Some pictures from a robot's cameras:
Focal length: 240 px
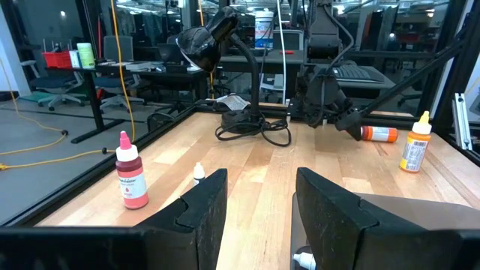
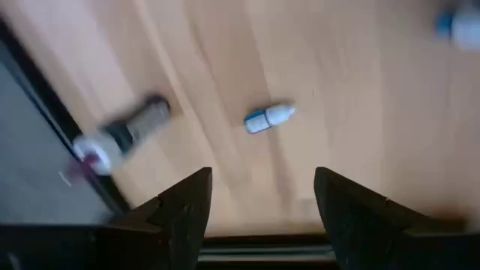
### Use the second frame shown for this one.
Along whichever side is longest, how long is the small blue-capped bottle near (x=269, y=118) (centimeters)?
4.7

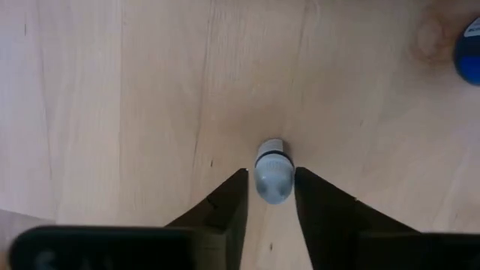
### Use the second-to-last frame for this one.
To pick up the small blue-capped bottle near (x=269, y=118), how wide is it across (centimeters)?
1.7

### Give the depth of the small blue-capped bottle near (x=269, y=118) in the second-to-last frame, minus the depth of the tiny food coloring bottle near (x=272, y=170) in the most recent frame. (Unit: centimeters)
12.1

